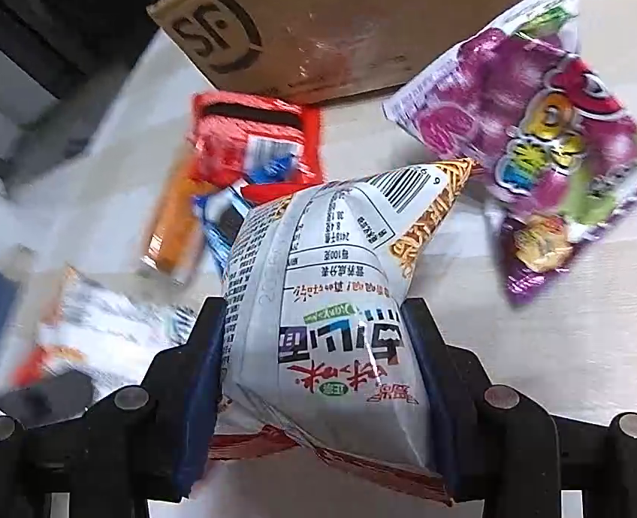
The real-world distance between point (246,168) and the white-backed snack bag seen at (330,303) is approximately 15.4 cm.
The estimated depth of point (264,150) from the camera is 23.5 cm.
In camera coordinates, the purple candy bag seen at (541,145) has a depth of 14.8 cm.
